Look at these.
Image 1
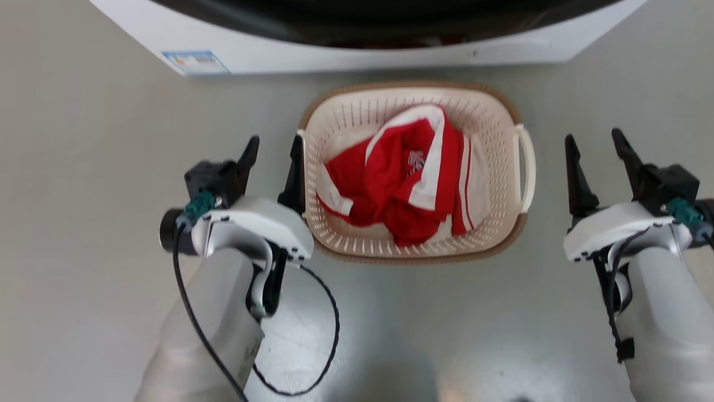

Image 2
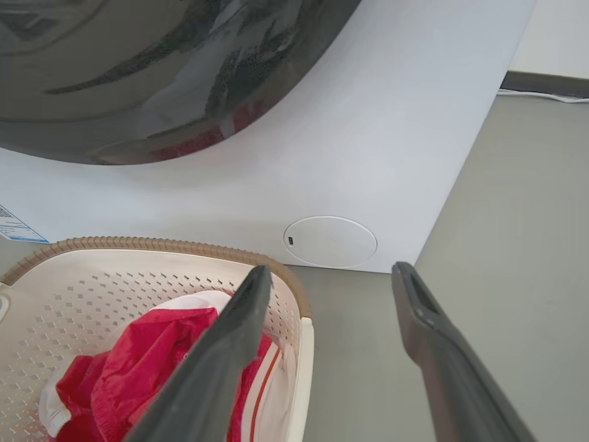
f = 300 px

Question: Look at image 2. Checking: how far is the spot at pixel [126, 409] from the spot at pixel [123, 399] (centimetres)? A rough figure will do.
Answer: 1

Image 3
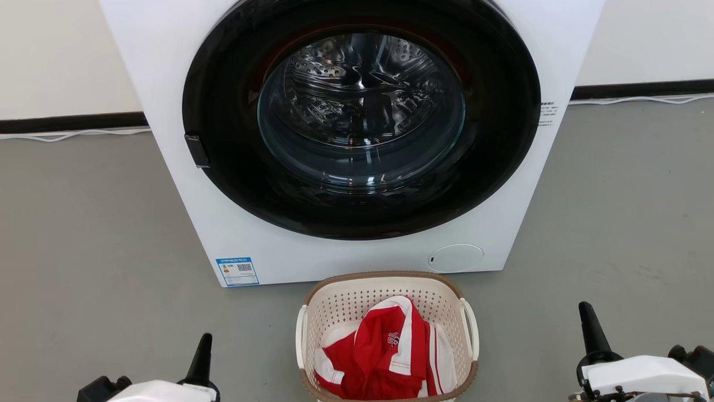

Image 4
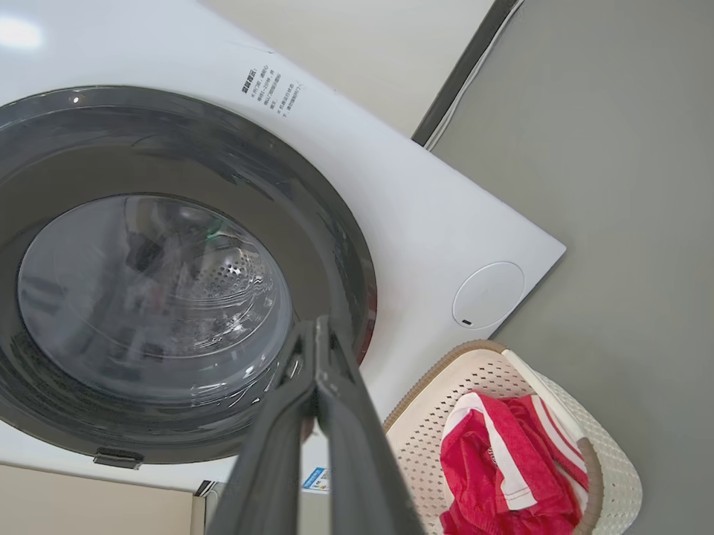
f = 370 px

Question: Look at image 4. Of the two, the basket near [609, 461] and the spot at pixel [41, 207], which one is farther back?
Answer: basket near [609, 461]

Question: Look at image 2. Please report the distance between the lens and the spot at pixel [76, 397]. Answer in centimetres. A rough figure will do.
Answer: 30

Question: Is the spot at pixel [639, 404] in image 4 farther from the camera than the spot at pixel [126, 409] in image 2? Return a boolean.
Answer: True

